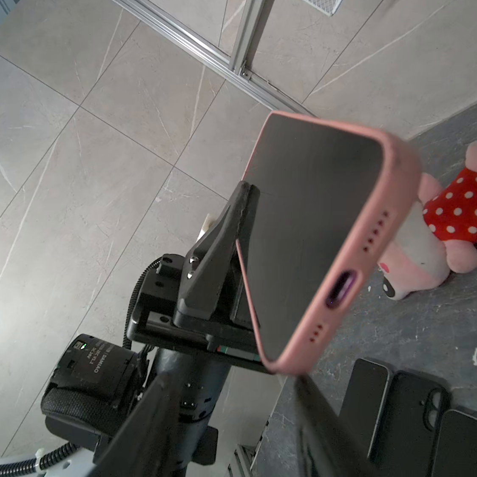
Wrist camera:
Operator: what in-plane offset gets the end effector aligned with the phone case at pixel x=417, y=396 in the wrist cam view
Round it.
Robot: I'd say 20 cm to the right and 22 cm down.
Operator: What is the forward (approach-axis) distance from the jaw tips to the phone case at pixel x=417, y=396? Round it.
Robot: 15 cm in the pointing direction.
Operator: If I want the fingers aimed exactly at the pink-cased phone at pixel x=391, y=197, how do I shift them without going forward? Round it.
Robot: Shift 3 cm to the right and 6 cm up.
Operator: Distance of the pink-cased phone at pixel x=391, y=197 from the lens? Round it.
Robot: Close to 6 cm.
